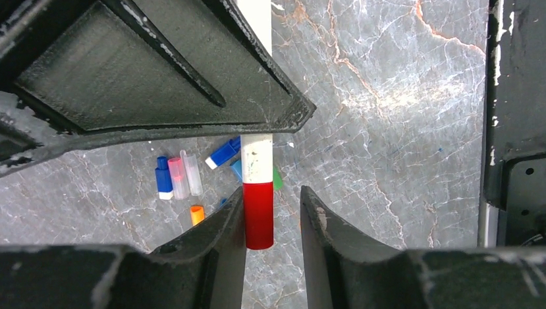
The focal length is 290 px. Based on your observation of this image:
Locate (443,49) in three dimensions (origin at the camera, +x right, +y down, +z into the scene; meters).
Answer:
(0.131, -0.081, 0.214)

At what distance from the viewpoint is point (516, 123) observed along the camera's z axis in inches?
8.88

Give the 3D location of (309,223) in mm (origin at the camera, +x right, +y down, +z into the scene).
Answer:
(13, 23, 97)

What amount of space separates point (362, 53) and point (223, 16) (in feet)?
0.528

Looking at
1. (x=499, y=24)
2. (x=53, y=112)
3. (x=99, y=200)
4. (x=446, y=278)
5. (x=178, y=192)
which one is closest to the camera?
(x=446, y=278)

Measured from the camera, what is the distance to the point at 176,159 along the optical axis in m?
0.267

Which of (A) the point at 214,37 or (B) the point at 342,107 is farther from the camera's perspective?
(B) the point at 342,107

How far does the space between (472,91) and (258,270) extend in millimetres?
262

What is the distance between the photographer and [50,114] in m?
0.073

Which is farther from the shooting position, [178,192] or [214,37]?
[178,192]

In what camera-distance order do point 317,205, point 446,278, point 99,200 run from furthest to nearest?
1. point 99,200
2. point 317,205
3. point 446,278

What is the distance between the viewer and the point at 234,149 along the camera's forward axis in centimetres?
24.9

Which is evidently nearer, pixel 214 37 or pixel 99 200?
pixel 214 37

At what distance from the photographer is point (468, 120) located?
231mm

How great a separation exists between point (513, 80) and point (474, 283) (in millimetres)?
257

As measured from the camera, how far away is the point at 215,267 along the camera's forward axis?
62mm

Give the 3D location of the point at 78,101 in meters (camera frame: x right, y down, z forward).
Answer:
(-0.054, -0.015, 0.079)

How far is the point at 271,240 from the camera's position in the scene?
12.2cm

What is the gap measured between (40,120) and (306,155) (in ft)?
0.675

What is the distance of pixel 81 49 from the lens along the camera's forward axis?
77 millimetres

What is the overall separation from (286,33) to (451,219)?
0.225 meters

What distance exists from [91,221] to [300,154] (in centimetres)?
23.7

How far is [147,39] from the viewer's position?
8.3 centimetres
